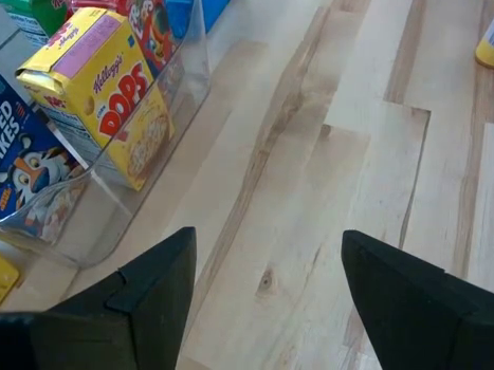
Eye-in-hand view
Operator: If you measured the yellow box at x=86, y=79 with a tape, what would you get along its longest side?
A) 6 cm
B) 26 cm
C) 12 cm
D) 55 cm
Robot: C)
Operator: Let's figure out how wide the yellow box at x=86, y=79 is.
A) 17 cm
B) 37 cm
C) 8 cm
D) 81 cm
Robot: C)
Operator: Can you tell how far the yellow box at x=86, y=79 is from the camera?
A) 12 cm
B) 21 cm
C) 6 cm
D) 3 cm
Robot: B)
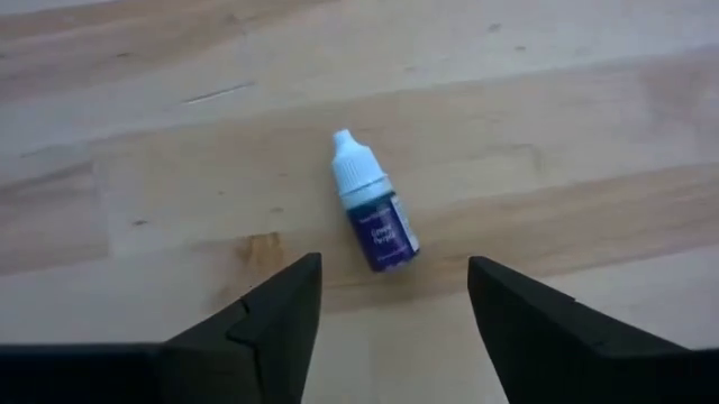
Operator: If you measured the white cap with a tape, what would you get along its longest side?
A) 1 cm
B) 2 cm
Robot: B)
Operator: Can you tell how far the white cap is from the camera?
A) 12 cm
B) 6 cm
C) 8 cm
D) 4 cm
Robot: A)
